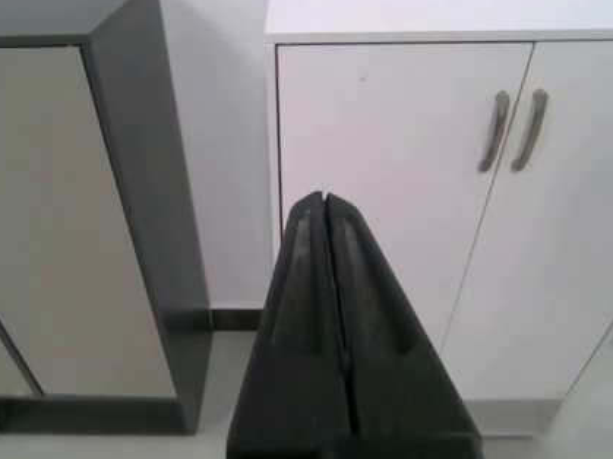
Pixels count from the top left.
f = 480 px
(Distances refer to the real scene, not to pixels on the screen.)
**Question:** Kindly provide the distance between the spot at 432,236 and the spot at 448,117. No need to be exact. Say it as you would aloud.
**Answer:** one hundred seventy-six millimetres

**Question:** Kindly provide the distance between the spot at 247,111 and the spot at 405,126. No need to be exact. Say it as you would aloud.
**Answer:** three hundred eighty-four millimetres

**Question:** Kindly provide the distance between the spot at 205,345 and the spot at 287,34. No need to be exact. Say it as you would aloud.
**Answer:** eight hundred twenty-two millimetres

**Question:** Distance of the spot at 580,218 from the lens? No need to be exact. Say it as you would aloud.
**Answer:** six hundred seventy-one millimetres

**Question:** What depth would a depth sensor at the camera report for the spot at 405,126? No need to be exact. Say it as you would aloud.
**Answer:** five hundred fifty-eight millimetres

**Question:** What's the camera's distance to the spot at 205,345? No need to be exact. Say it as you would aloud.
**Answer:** one thousand one hundred twenty-two millimetres

